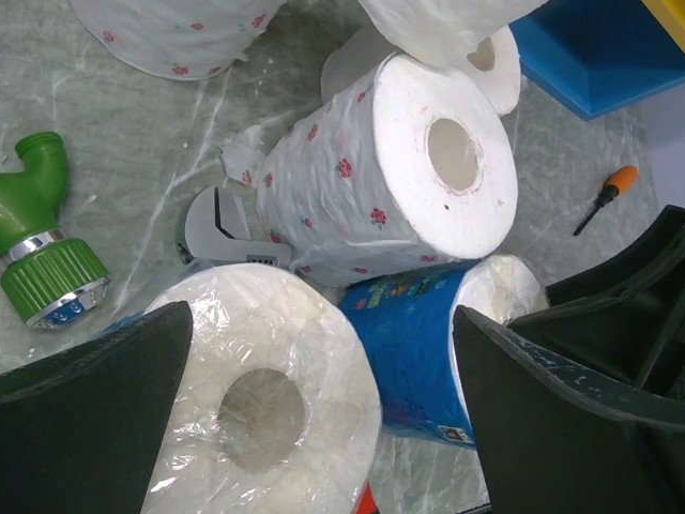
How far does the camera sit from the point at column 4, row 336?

Roughly 8 inches.

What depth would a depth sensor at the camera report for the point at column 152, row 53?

Roughly 10 inches.

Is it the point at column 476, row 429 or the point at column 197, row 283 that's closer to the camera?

The point at column 476, row 429.

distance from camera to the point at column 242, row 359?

Roughly 6 inches.

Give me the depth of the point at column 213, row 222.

Roughly 10 inches.

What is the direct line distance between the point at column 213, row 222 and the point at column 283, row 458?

Roughly 6 inches.

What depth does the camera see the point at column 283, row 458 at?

Roughly 6 inches.

